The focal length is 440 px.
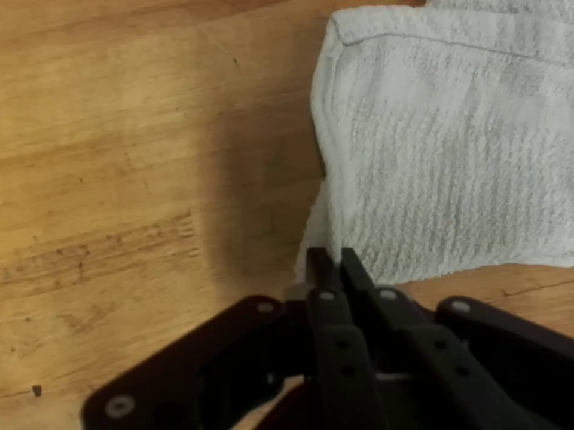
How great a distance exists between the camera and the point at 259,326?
0.111 meters

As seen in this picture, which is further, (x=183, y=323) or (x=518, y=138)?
(x=183, y=323)

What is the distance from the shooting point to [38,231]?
199 mm

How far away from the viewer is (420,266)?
0.615ft

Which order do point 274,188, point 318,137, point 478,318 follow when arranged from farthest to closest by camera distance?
point 274,188
point 318,137
point 478,318

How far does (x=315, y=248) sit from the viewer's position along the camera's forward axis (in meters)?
0.167

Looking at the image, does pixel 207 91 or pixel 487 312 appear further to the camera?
pixel 207 91

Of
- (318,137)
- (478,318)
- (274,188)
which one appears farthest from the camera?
(274,188)

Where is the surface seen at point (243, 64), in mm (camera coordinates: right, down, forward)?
(-19, -65, 189)

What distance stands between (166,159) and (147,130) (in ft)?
0.050

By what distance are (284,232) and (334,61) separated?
0.077m

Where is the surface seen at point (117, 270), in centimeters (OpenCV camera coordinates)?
(-8.2, 2.7, 20.5)

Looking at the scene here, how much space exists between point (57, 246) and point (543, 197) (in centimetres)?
21.5

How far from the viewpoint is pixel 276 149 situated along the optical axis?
0.197 m

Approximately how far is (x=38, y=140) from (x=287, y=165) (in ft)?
0.372

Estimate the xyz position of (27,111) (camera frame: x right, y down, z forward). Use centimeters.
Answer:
(-11.6, -4.6, 18.8)

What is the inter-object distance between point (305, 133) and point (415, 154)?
47mm

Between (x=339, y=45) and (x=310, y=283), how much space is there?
97 millimetres

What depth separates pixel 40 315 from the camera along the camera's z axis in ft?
0.682

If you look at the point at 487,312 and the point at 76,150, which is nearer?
the point at 487,312

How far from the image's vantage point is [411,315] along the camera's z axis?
120 mm

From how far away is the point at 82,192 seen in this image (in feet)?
0.645

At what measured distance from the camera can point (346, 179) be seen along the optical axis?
0.175 metres
